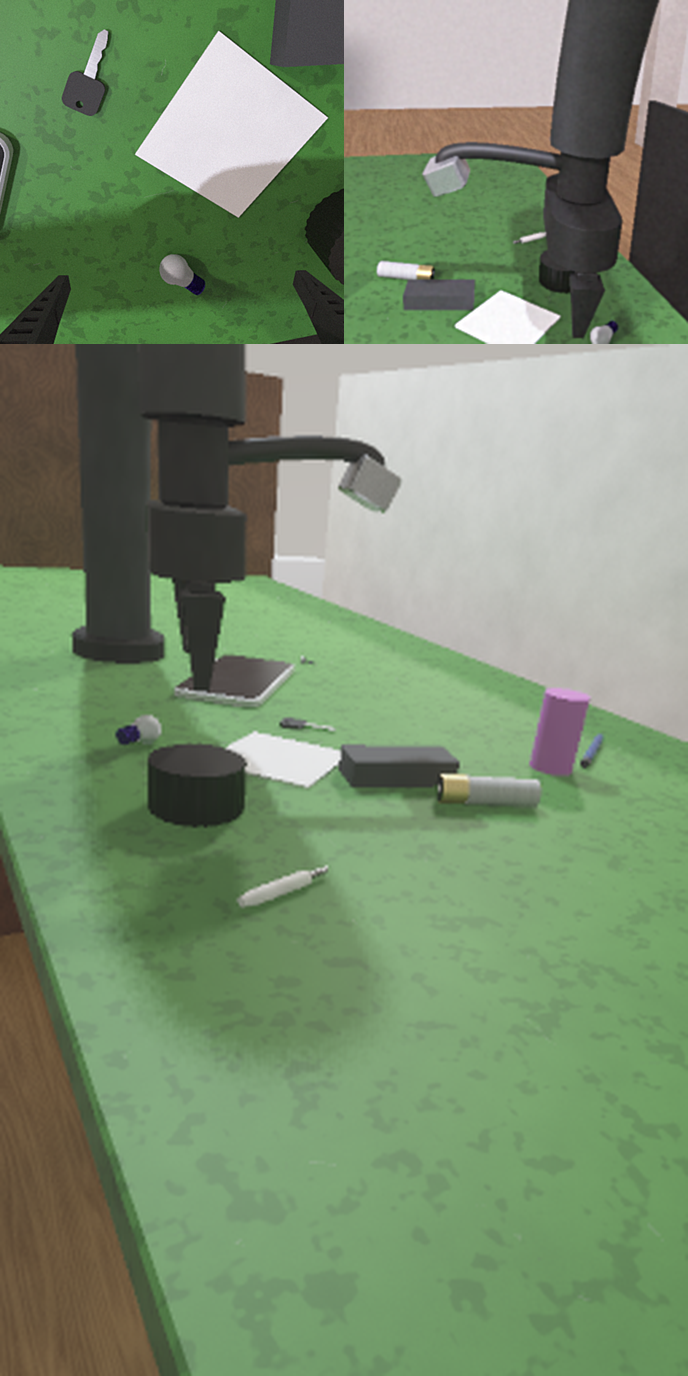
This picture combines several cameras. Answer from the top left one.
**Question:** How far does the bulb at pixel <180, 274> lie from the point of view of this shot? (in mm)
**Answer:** 190 mm.

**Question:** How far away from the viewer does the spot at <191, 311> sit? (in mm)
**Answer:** 229 mm.

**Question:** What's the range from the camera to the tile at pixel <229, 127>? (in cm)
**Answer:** 16.9 cm.

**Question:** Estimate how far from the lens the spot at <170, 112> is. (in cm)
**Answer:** 16.4 cm.

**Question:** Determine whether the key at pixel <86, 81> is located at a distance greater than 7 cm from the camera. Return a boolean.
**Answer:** True

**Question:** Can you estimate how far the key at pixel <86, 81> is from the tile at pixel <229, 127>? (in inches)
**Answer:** 3.2 in.

